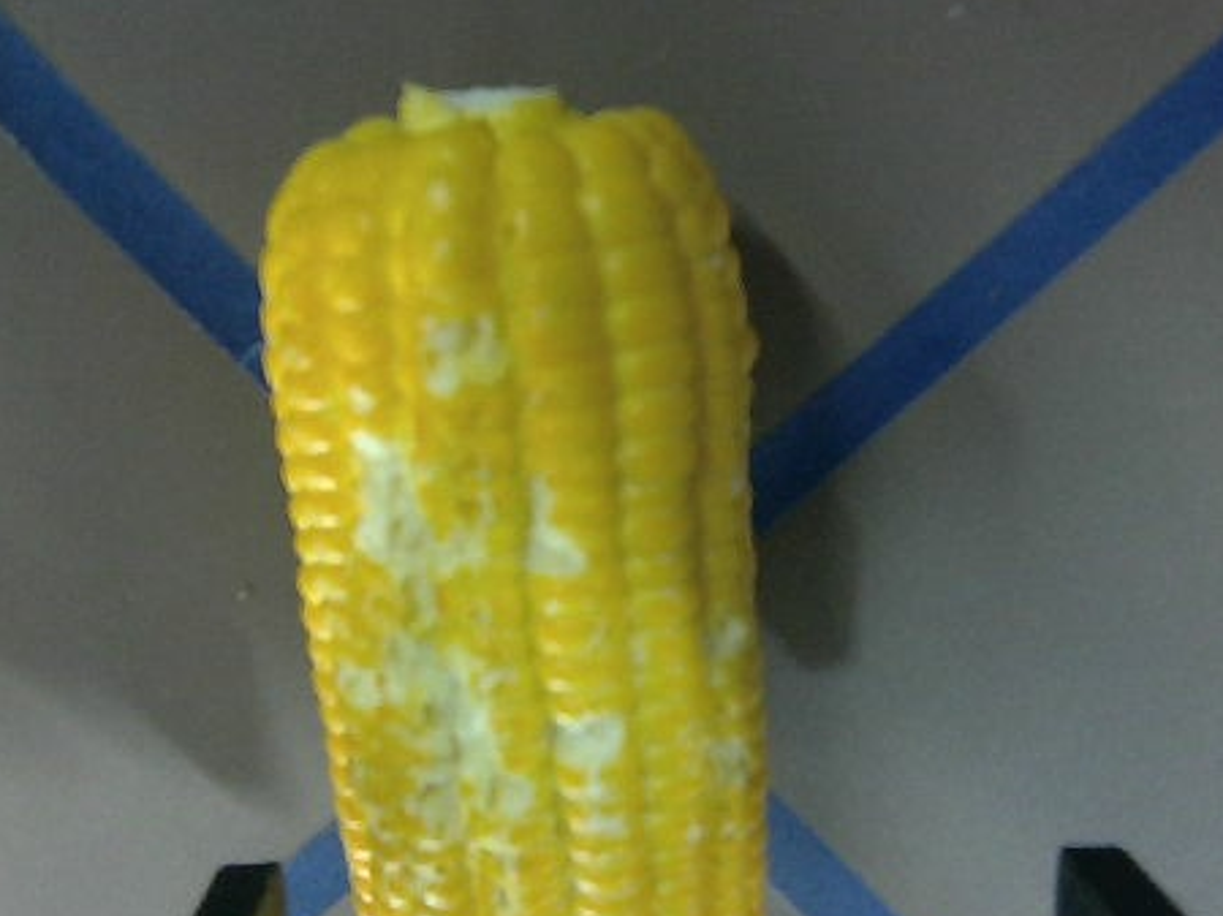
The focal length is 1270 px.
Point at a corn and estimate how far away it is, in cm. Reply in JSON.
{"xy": [512, 343], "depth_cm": 11.6}
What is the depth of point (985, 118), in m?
0.164
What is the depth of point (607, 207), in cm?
11.8
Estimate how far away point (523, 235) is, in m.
0.116
